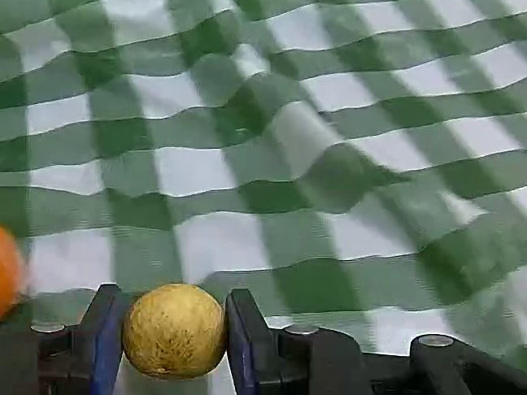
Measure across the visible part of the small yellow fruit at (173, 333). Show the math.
Real size: about 2.2 cm
Edge pixels: (173, 284), (173, 378)
Size in the image = 378 - 284 = 94 px
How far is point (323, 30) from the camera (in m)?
0.366
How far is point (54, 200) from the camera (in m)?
0.251
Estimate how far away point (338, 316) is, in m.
0.200
